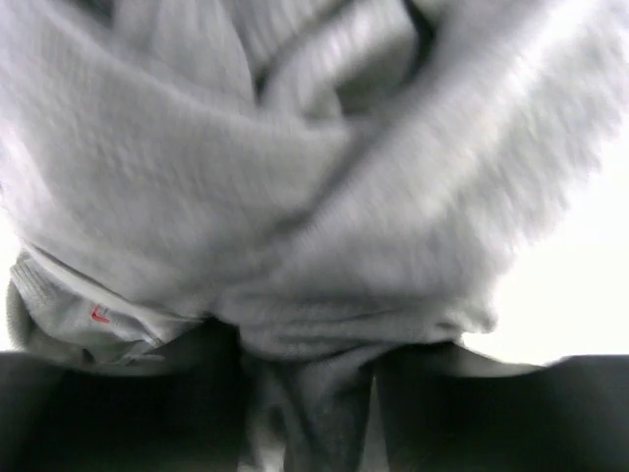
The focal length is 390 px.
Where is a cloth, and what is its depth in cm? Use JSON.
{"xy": [324, 174], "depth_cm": 6.7}
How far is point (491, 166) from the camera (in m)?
0.067
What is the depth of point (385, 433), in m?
0.088
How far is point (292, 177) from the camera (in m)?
0.066
